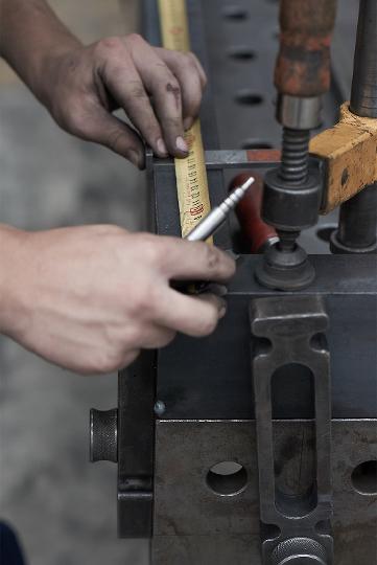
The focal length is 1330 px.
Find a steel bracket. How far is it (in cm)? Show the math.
Location: (271, 354)
Opposite edges: (287, 297), (298, 563)
Span in the image = sqrt((298 - 287)**2 + (563 - 297)**2) = 266 px
True span ~ 17.2 cm
Depth = focal length * true span / span in the image = 1330 * 17.2 / 266 = 86.0 cm
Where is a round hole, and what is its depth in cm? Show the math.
Location: (227, 478)
Opposite edges: (207, 479), (246, 477)
Span in the image = sqrt((246 - 207)**2 + (479 - 477)**2) = 39 px
True span ~ 2.9 cm
Depth = focal length * true span / span in the image = 1330 * 2.9 / 39 = 98.9 cm
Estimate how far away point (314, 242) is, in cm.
109.2
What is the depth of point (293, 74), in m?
0.817
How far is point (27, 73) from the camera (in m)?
1.268
